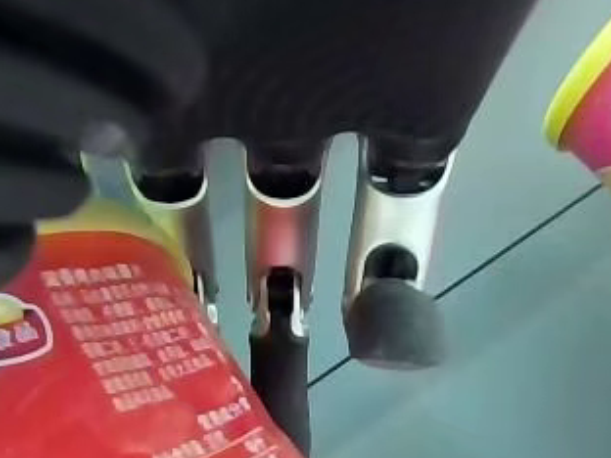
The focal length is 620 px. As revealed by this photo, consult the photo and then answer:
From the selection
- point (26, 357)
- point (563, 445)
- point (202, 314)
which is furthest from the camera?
point (563, 445)

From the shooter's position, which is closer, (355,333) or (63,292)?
(63,292)

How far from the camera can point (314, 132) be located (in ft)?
0.261

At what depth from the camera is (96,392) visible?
9.3 centimetres

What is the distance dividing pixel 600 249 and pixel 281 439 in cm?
30.5

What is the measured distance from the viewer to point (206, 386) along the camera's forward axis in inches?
4.02

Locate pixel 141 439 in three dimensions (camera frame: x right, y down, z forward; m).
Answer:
(-0.025, 0.032, 0.089)

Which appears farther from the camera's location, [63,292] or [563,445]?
[563,445]

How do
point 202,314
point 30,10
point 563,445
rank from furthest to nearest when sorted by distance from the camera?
point 563,445 > point 202,314 > point 30,10

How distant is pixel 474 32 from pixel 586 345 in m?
0.299

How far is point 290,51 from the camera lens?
0.066m

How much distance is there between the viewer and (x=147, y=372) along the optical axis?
9.9 centimetres

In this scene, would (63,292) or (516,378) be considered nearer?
(63,292)

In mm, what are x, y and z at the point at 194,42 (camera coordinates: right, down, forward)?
(-10, -16, 59)

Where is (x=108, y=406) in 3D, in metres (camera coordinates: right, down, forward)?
(-0.031, 0.028, 0.092)

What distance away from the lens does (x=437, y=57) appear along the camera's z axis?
71mm

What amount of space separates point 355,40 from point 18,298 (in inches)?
2.70

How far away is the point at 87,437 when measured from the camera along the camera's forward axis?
0.284 ft

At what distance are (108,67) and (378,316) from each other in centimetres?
8.4

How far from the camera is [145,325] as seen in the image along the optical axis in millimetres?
107

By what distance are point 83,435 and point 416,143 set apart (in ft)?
0.221

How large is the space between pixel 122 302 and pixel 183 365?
0.65 inches

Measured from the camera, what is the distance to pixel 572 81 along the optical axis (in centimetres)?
18.2
